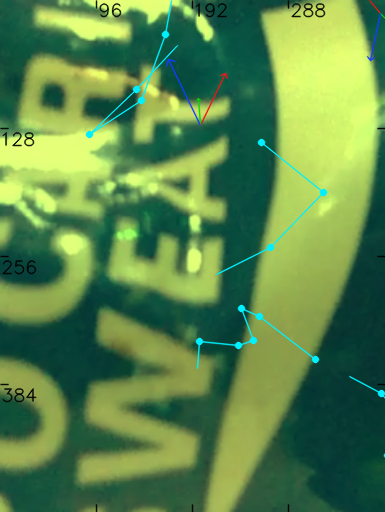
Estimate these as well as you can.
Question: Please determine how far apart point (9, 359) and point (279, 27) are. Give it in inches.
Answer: 1.5 inches.

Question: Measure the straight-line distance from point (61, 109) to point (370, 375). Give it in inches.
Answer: 1.5 inches.

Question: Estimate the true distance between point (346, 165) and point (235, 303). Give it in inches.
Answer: 0.6 inches.

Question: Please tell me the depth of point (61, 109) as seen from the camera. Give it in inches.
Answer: 2.6 inches.

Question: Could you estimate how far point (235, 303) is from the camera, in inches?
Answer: 2.2 inches.

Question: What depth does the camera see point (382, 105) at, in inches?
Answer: 2.3 inches.

